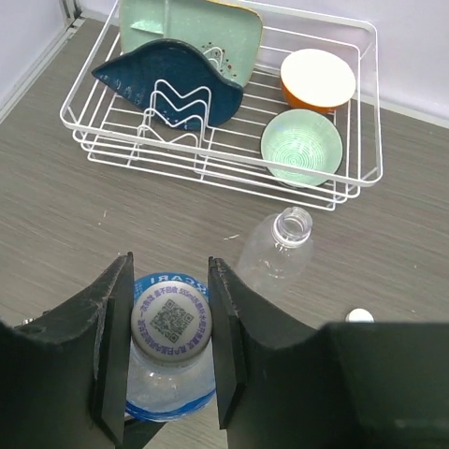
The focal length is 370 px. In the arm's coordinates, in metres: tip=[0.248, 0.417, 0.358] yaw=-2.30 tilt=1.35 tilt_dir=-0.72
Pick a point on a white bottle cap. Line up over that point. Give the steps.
White bottle cap: pixel (171, 317)
Spot straight below the gripper: (186, 364)
Offset right in the image ≈ 0.000 m
Offset up in the image ≈ -0.021 m (measured in the arm's xy plane; from this camera angle, the point appears above the landing spot)
Image right, in the arm's axes = (cos(yaw), sin(yaw)) = (cos(-2.30), sin(-2.30)) = (-0.666, -0.746)
Image up, in the arm's axes = (-sin(yaw), cos(yaw)) = (0.746, -0.666)
Move = offset right · image right + offset up · image up = 0.000 · (-0.666, -0.746) + (-0.021) · (0.746, -0.666) = (-0.016, 0.014) m
Goal = tip + move = (0.248, 0.417) + (-0.016, 0.014) = (0.232, 0.431) m
Length of the move = √((-0.016)² + 0.014²) = 0.021 m
Lined up already (within 0.02 m)? 0.021 ≥ 0.02, so no
